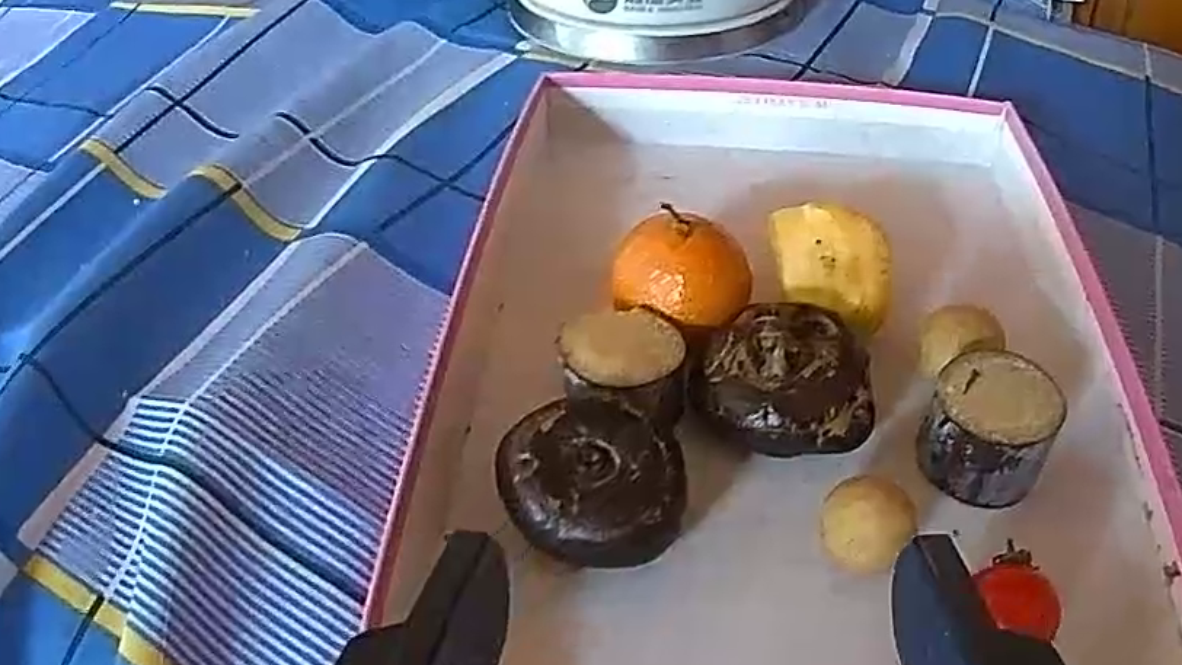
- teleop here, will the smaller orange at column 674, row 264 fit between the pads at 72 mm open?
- Yes
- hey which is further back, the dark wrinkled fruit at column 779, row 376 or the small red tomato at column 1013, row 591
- Farther: the dark wrinkled fruit
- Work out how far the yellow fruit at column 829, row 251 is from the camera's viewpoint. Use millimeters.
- Roughly 268 mm from the viewpoint.
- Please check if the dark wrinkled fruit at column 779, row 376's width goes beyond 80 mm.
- No
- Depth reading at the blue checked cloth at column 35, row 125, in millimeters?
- The camera is 380 mm from the blue checked cloth at column 35, row 125.
